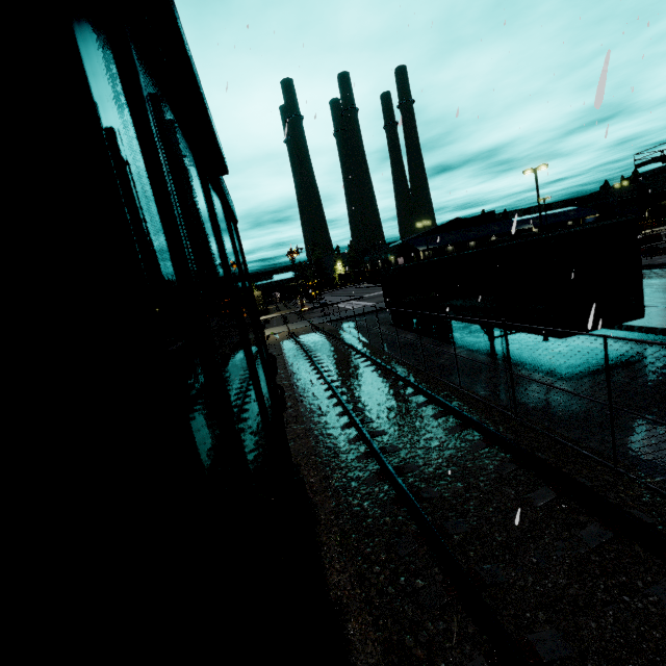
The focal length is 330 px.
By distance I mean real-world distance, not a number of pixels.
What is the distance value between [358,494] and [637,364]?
8873mm

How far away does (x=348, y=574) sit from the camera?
4195 millimetres

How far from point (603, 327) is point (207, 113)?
10701mm

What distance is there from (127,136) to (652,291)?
22141 millimetres

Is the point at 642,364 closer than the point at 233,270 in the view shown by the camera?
No

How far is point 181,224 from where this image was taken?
1.12 m

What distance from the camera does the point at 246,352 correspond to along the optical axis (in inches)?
96.9

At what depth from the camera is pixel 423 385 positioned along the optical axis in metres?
9.67

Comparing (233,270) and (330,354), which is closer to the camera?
(233,270)

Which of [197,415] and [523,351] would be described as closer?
[197,415]

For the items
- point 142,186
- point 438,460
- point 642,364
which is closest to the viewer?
point 142,186

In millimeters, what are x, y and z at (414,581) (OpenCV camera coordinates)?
(942, 2863, 3842)

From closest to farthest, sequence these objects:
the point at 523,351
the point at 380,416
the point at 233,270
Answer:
1. the point at 233,270
2. the point at 380,416
3. the point at 523,351

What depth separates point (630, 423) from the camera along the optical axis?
6.64 meters

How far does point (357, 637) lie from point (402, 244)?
6906 centimetres

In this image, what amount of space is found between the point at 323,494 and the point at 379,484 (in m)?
1.03

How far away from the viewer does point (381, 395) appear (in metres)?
9.61

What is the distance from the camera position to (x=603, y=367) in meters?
9.41

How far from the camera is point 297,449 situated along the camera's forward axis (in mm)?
7637

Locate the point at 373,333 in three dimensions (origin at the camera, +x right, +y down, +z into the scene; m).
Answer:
(2.54, 0.03, 21.08)

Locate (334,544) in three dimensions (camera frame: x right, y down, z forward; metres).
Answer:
(0.02, 2.99, 4.71)

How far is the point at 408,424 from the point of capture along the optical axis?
758 cm

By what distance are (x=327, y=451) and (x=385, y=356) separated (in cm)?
725
